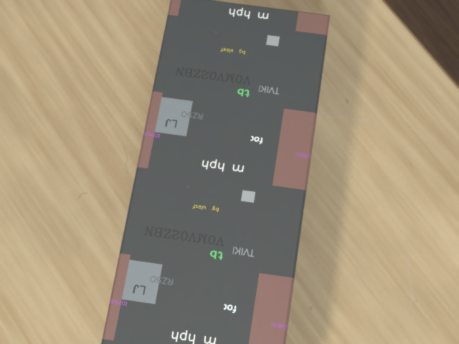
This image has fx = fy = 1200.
Q: Not the pixel distance, the real one: how far is the spot at (243, 180) from the spot at (177, 102) (cm)?
A: 4.1 cm
Q: What distance is the spot at (245, 294) from the camera at (cm)?
A: 41.7 cm
Q: What depth does the camera see the spot at (262, 192) at (cm)?
A: 43.3 cm
Q: How far does the camera sit from the spot at (303, 60) (cm)?
A: 45.5 cm
Q: how far away is the spot at (194, 54) from the camera in this shot
[cm]
A: 45.6 cm
Q: Estimate the distance that separates the spot at (262, 192) and the spot at (303, 60). [cm]
A: 5.7 cm
Q: If I'm looking through this camera, how far away is the spot at (243, 180) (cm)?
A: 43.5 cm
